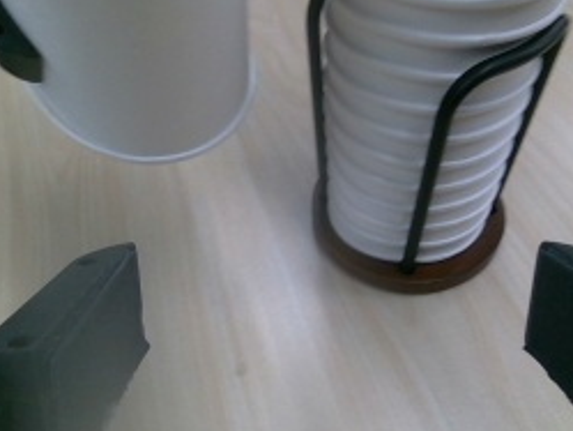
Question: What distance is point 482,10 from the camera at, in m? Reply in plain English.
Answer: The camera is separated from point 482,10 by 0.157 m.

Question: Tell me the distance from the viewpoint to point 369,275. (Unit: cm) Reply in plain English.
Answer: Seen from the camera, point 369,275 lies at a depth of 25.6 cm.

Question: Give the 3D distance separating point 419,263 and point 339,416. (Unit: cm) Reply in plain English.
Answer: distance from point 419,263 to point 339,416 is roughly 8.6 cm

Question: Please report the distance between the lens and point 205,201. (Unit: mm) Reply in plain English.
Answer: The camera sees point 205,201 at a depth of 313 mm.

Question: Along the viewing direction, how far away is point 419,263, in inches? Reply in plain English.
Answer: The depth of point 419,263 is 10.1 in.

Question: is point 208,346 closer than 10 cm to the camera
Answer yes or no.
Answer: No

